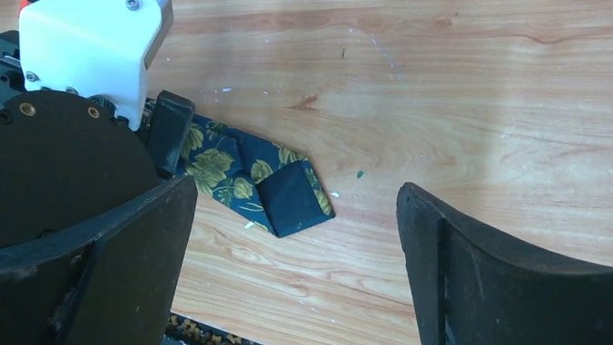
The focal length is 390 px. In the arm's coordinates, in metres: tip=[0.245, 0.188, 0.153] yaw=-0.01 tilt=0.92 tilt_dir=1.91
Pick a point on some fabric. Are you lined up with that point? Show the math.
Fabric: pixel (254, 174)
Where the gripper would land, going straight down: (384, 157)
Offset right in the picture ≈ -0.101 m
Offset up in the picture ≈ -0.015 m
Picture right, in the arm's axes = (cos(yaw), sin(yaw)) = (cos(-0.01), sin(-0.01)) = (1.000, -0.010)
Picture up, in the arm's axes = (-sin(yaw), cos(yaw)) = (0.010, 1.000)
Move = offset right · picture right + offset up · picture up = -0.101 · (1.000, -0.010) + (-0.015) · (0.010, 1.000) = (-0.101, -0.014) m
New position = tip + move = (0.245, 0.188) + (-0.101, -0.014) = (0.144, 0.174) m
Length of the move = √((-0.101)² + (-0.014)²) = 0.102 m
Lined up (within 0.02 m)? 0.102 ≥ 0.02, so no
